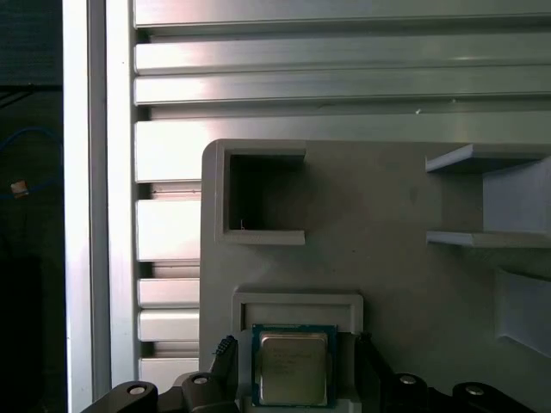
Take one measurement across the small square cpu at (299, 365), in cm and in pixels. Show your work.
Physical size ~ 3.6 cm
Opposite edges: (252, 365), (334, 366)
Size in the image = sqrt((334 - 252)**2 + (366 - 365)**2) = 82 px
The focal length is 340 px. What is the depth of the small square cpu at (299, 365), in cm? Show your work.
Distance from the camera = focal length * physical size / size in the image = 340 * 3.6 / 82 = 14.9 cm
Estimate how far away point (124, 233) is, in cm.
17.2
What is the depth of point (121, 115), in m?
0.173
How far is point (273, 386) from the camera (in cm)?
14.9
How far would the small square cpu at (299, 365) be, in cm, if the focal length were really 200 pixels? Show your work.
Distance from the camera = focal length * physical size / size in the image = 200 * 3.6 / 82 = 8.8 cm
